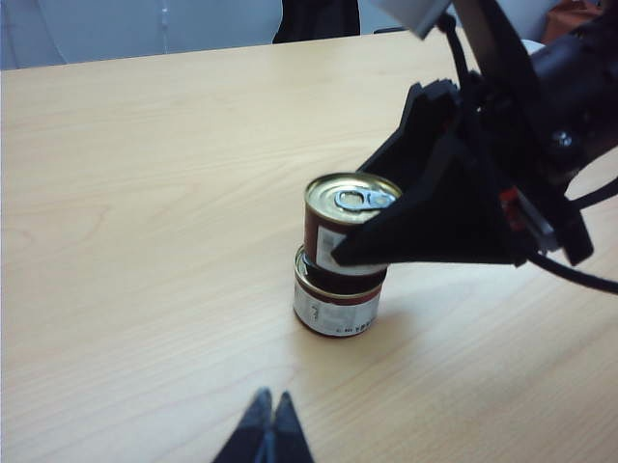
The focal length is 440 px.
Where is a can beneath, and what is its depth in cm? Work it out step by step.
Location: (333, 313)
Edge pixels: (295, 283), (376, 315)
Apparent size = sqrt((376 - 295)**2 + (315 - 283)**2) = 87 px
Real size ~ 5.1 cm
Depth = focal length * real size / apparent size = 440 * 5.1 / 87 = 25.8 cm
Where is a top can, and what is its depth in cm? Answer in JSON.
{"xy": [351, 198], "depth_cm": 23.4}
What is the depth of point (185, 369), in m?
0.241
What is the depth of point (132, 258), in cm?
30.9
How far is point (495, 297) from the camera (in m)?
0.298
